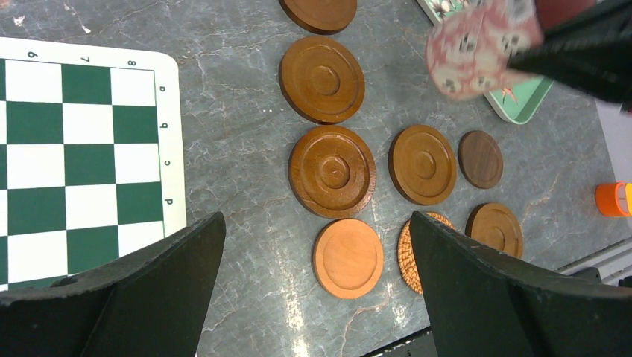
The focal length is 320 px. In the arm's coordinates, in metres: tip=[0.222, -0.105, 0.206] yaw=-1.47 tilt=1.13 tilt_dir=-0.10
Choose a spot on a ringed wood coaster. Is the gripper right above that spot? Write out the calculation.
Ringed wood coaster: at (321, 77)
Where the gripper would land: (240, 234)
Offset right in the image ≈ 0.084 m
Offset up in the image ≈ 0.187 m
Image right, in the arm's axes = (cos(yaw), sin(yaw)) = (cos(-1.47), sin(-1.47)) = (0.101, -0.995)
Image up, in the arm's axes = (-sin(yaw), cos(yaw)) = (0.995, 0.101)
Move = offset right * image right + offset up * image up = 0.084 * (0.101, -0.995) + 0.187 * (0.995, 0.101) = (0.195, -0.065) m
New position = tip + move = (0.222, -0.105) + (0.195, -0.065) = (0.417, -0.170) m
Length of the move = sqrt(0.195^2 + (-0.065)^2) = 0.206 m
Lined up (within 0.02 m)? 0.206 >= 0.02, so no
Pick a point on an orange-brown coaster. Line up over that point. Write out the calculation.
Orange-brown coaster: at (332, 163)
Where the gripper would land: (240, 234)
Offset right in the image ≈ 0.101 m
Offset up in the image ≈ 0.082 m
Image right, in the arm's axes = (cos(yaw), sin(yaw)) = (cos(-1.47), sin(-1.47)) = (0.101, -0.995)
Image up, in the arm's axes = (-sin(yaw), cos(yaw)) = (0.995, 0.101)
Move = offset right * image right + offset up * image up = 0.101 * (0.101, -0.995) + 0.082 * (0.995, 0.101) = (0.092, -0.092) m
New position = tip + move = (0.222, -0.105) + (0.092, -0.092) = (0.314, -0.197) m
Length of the move = sqrt(0.092^2 + (-0.092)^2) = 0.130 m
Lined up to begin with (within 0.02 m)? 0.130 >= 0.02, so no
